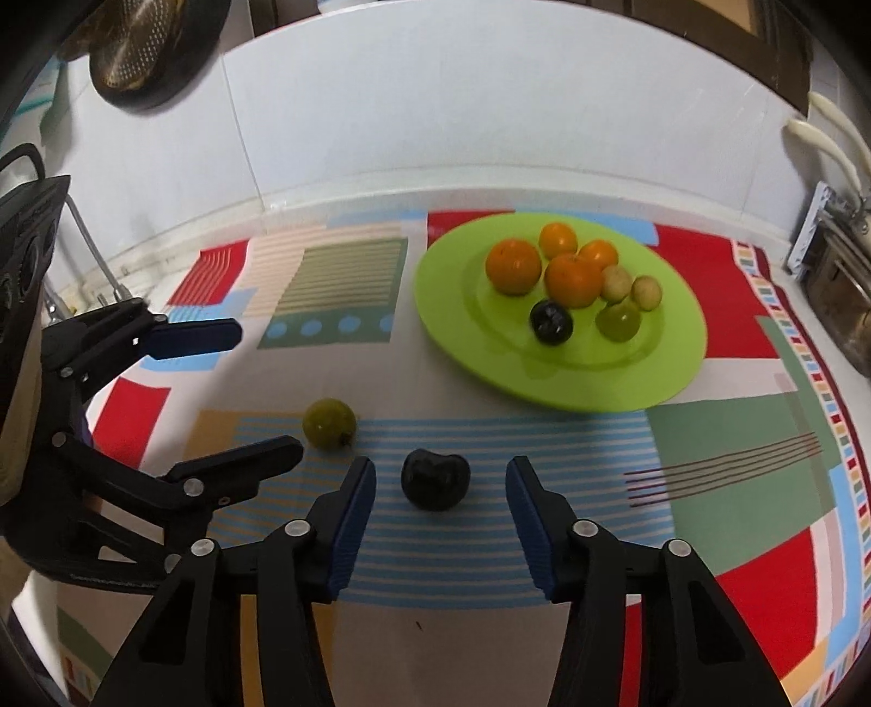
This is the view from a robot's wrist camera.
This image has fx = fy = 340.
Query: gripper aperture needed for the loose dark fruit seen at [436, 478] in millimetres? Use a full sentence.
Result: A gripper closing on the loose dark fruit seen at [436, 478] needs an opening of about 30 mm.
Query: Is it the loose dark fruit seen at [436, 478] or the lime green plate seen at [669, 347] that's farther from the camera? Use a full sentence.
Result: Given the loose dark fruit seen at [436, 478] and the lime green plate seen at [669, 347], the farther one from the lens is the lime green plate.
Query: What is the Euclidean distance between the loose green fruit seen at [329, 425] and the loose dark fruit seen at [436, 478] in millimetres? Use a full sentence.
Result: The estimated distance from the loose dark fruit seen at [436, 478] to the loose green fruit seen at [329, 425] is 60 mm.
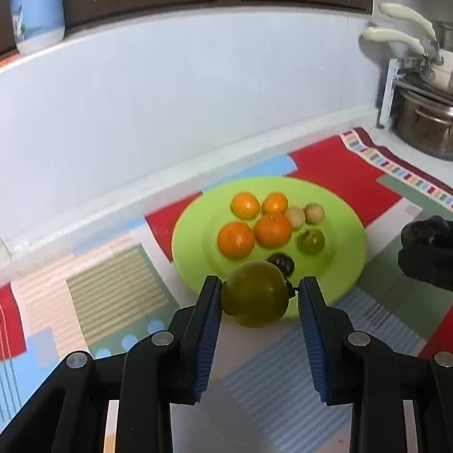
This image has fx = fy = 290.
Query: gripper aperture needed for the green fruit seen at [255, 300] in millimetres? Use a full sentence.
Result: A gripper closing on the green fruit seen at [255, 300] needs an opening of about 26 mm.
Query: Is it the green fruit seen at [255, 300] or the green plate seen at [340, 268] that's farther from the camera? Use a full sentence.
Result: Given the green fruit seen at [255, 300] and the green plate seen at [340, 268], the farther one from the lens is the green plate.
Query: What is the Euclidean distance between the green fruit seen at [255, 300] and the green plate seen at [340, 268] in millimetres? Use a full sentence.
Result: The estimated distance from the green plate seen at [340, 268] to the green fruit seen at [255, 300] is 205 mm.
